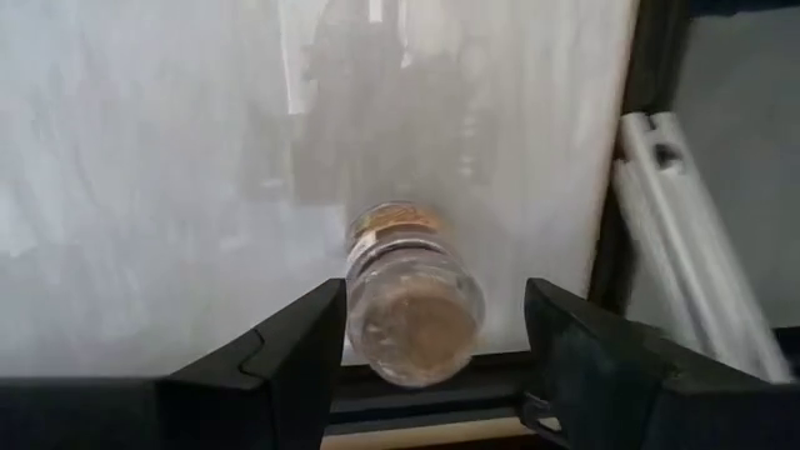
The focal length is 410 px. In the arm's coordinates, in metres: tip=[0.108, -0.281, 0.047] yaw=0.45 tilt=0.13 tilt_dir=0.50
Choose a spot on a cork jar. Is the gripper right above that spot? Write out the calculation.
Cork jar: at (413, 294)
Spot straight below the gripper: (439, 299)
Error right in the picture ≈ -0.007 m
Error up in the picture ≈ 0.003 m
Picture right, in the arm's axes = (cos(yaw), sin(yaw)) = (cos(0.45), sin(0.45)) = (0.900, 0.435)
Picture up, in the arm's axes = (-sin(yaw), cos(yaw)) = (-0.435, 0.900)
Move = error right * picture right + error up * picture up = -0.007 * (0.900, 0.435) + 0.003 * (-0.435, 0.900) = (-0.008, 0.000) m
Target = tip + move = (0.108, -0.281) + (-0.008, 0.000) = (0.100, -0.281) m
Length of the move = sqrt((-0.008)^2 + 0.000^2) = 0.008 m
Lined up (within 0.02 m)? 0.008 < 0.02, so yes
